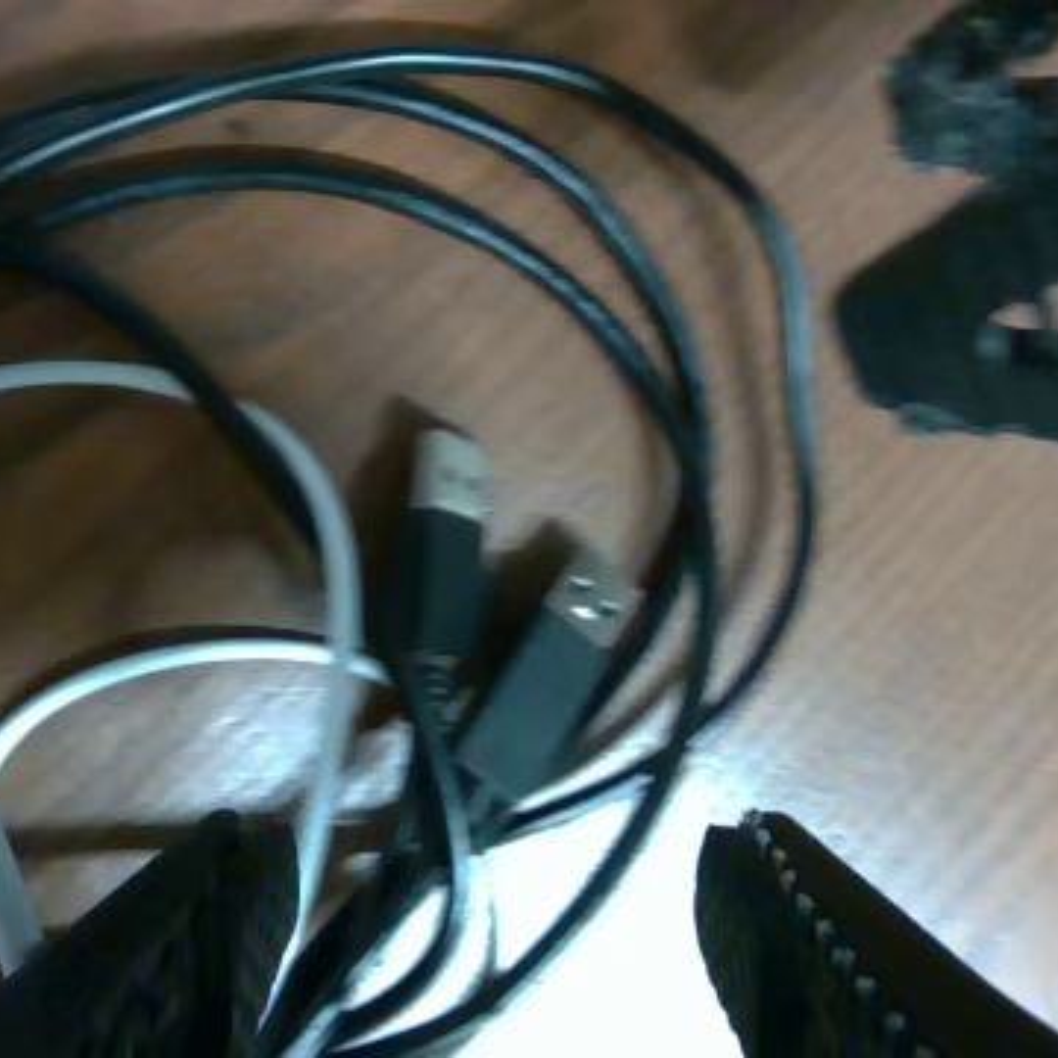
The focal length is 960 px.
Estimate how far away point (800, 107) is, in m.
0.167
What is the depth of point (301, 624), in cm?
14.6
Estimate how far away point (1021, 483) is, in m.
0.190
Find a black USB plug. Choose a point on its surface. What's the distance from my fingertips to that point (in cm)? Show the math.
Where the fingertips would meet: at (490, 868), depth ≈ 9.5 cm
Black USB plug: at (530, 718), depth ≈ 14.5 cm
Ahead = object depth − fingertip depth = 14.5 − 9.5 = 5.0 cm
Right of the fingertips ≈ 0.6 cm
Down from the fingertips ≈ -0.5 cm
Total distance = √(ahead² + right² + down²) = √(5.0² + 0.6² + (-0.5)²) = 5.1 cm
